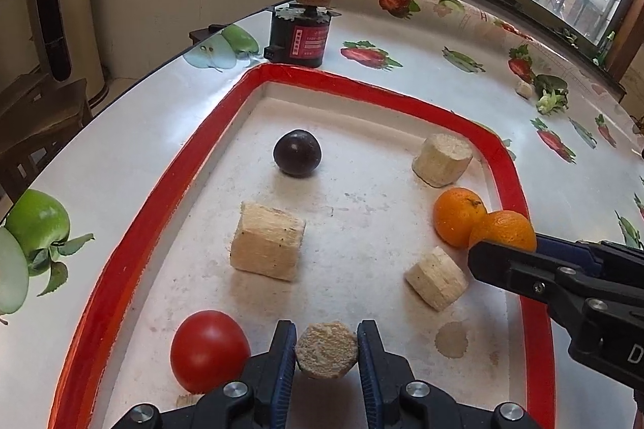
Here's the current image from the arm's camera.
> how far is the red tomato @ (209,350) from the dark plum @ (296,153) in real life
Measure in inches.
It's about 4.6 in.
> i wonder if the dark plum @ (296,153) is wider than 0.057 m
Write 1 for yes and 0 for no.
0
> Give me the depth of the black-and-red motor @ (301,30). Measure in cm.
Maybe 23.9 cm.
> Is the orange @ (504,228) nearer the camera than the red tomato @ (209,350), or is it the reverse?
Looks like the red tomato.
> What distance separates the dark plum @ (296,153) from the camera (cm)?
The camera is 17.3 cm from the dark plum @ (296,153).
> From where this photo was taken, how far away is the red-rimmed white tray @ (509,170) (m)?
Roughly 0.203 m from the viewpoint.
